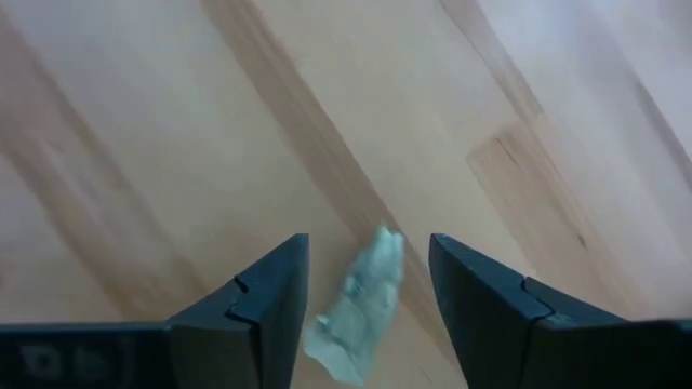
**Question:** Tell me the distance between the camera and the single pale green packet at <359, 306>. (in centimetres) Use a full sentence.
**Answer:** The z-distance from the camera to the single pale green packet at <359, 306> is 12.8 cm.

**Question:** How far off is point <264, 57> from whoever took this picture? (in centimetres) Use a full sentence.
**Answer:** The z-distance from the camera to point <264, 57> is 13.9 cm.

**Question:** Please report the distance between the lens and point <61, 232>. (in centimetres) Use a full sentence.
**Answer:** The camera sees point <61, 232> at a depth of 11.1 cm.

**Question:** what depth is point <214, 188> at
(in centimetres) Use a full sentence.
**Answer:** Along the camera's viewing axis, point <214, 188> is 12.6 cm out.

**Question:** What's the camera's distance to point <110, 241>? (in centimetres) Use a full sentence.
**Answer:** Looking through the camera, point <110, 241> is about 11.5 cm away.

**Question:** What is the distance between the single pale green packet at <359, 306> and point <254, 195>, measured point to point? (in centimetres) Use a full sentence.
**Answer:** The estimated distance from point <254, 195> to the single pale green packet at <359, 306> is 5.6 cm.

